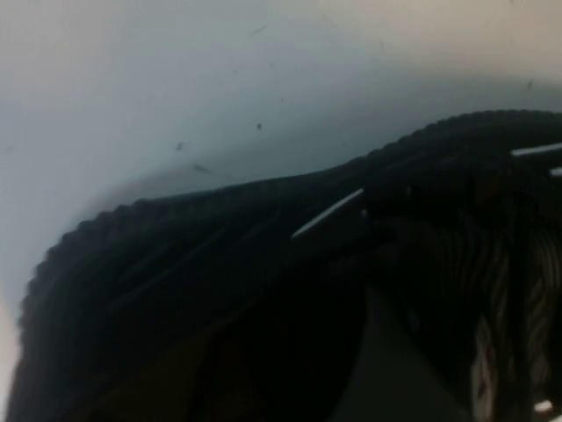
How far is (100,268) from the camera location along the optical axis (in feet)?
0.59

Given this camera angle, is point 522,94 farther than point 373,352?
Yes

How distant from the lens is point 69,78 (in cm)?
19.2

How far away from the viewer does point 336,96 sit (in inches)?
8.09

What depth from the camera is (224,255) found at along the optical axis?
181 mm

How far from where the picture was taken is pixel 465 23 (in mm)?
210

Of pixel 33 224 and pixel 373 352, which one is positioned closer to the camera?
pixel 373 352

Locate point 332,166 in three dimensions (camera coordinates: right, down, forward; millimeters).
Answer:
(23, -20, 205)

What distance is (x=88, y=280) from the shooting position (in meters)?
0.18

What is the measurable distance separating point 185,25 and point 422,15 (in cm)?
9.1

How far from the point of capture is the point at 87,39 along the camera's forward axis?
0.19m

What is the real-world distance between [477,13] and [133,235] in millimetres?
158

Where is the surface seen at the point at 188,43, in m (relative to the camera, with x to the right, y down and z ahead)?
(-0.031, -0.064, 0.196)

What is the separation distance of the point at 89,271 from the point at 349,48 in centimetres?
12.6

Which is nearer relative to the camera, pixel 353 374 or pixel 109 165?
pixel 353 374

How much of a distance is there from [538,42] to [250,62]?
0.382 ft

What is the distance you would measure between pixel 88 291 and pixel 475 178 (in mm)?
140

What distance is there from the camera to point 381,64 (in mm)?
207

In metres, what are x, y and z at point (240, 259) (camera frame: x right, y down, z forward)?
(-0.011, 0.015, 0.180)

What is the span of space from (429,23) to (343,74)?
0.04m

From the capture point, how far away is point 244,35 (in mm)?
198
